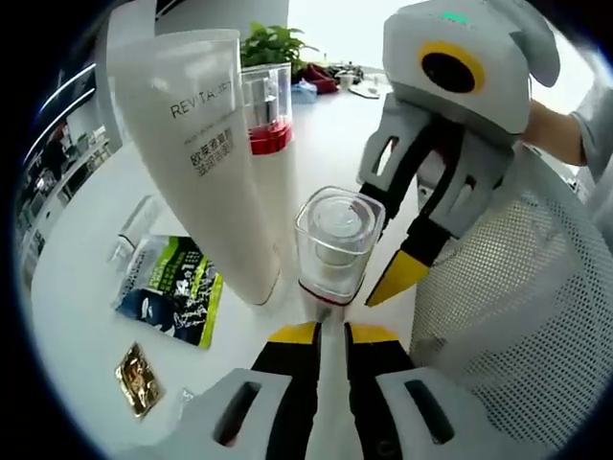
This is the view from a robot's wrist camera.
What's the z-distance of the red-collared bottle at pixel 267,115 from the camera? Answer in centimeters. That's 8.9cm.
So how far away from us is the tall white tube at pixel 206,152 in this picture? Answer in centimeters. 5.4cm.
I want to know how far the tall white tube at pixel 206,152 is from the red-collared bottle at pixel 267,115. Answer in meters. 0.051m or so.
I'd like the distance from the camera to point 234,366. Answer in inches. Around 5.0in.
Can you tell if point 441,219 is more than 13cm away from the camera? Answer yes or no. No.
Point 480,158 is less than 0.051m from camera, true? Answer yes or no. No.
